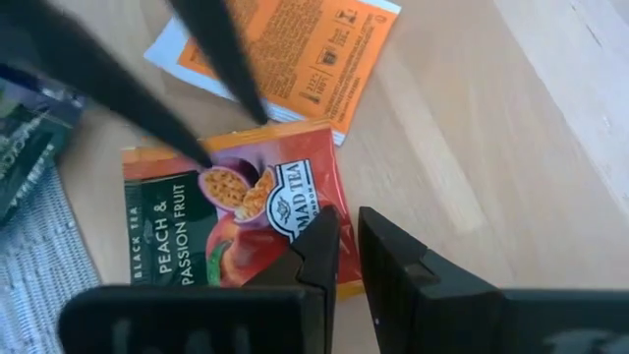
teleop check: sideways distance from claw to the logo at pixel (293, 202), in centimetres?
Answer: left by 1.7
